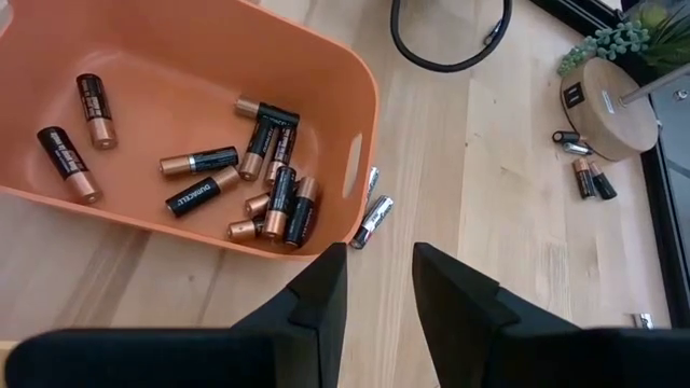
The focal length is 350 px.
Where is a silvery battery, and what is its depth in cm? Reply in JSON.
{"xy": [382, 208], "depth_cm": 27.8}
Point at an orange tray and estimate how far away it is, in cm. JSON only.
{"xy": [180, 54], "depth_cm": 24.1}
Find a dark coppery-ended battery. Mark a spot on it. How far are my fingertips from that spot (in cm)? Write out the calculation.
Where the fingertips would meet: at (381, 254), depth: about 10.9 cm
Dark coppery-ended battery: at (68, 162), depth: about 20.0 cm
Forward = object depth - fingertip depth = 20.0 - 10.9 = 9.1 cm
Right of the fingertips: about -17.2 cm
Down from the fingertips: about -3.7 cm
Total distance = sqrt(forward^2 + right^2 + down^2) = sqrt(9.1^2 + (-17.2)^2 + (-3.7)^2) = 19.8 cm
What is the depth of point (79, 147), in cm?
21.4
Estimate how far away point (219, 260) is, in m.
0.229
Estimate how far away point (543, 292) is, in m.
0.334
